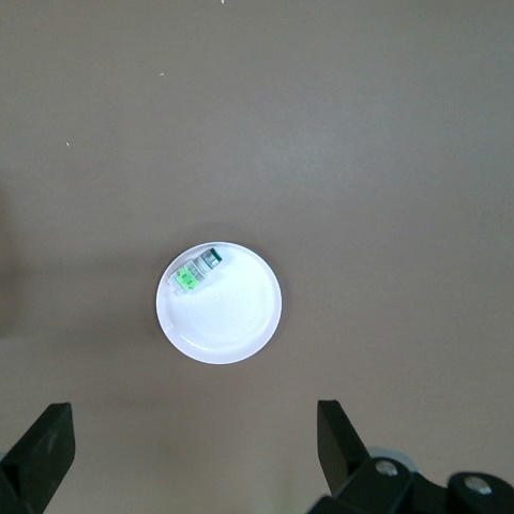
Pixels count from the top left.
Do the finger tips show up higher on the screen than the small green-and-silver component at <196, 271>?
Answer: No.
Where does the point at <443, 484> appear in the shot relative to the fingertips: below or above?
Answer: In the shot, the point at <443, 484> is below the fingertips.
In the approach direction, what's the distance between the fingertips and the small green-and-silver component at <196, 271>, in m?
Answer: Around 0.432 m to go.
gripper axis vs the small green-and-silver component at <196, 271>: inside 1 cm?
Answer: No.
